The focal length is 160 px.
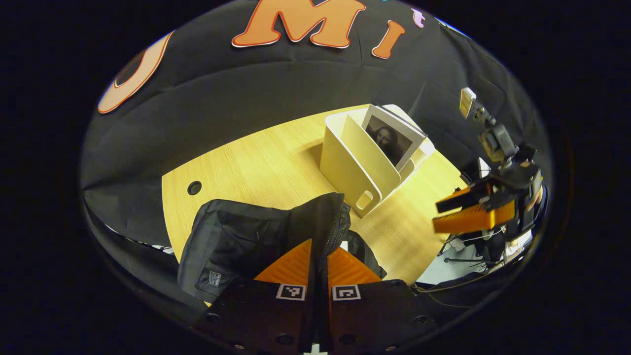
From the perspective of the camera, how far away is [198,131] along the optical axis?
383mm

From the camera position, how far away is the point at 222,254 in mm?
268

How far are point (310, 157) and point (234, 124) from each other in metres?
0.30

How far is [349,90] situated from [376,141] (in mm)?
392

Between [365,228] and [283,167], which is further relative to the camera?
[283,167]

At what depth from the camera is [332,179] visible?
447 mm

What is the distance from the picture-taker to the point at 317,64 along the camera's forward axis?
1.245 feet

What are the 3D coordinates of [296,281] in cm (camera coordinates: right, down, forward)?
(-1.1, 6.7, 7.5)

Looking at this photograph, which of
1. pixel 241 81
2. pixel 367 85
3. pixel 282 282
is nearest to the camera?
pixel 282 282

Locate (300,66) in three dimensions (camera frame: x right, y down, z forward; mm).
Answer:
(-41, -404, 364)

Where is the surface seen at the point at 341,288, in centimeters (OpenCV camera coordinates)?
(1.4, 6.4, 6.3)

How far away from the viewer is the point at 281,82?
0.40 meters

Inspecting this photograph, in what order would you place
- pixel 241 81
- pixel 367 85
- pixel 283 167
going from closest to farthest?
pixel 241 81
pixel 283 167
pixel 367 85

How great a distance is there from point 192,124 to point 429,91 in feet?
4.09

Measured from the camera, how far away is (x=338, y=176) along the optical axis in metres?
0.41

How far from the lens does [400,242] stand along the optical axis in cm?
37.0

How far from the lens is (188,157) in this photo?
439 mm

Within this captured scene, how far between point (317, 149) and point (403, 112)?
35.3 centimetres

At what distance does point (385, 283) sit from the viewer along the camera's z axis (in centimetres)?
6.3

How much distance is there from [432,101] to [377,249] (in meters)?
1.11

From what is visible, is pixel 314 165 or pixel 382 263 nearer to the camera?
pixel 382 263

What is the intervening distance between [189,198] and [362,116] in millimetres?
604
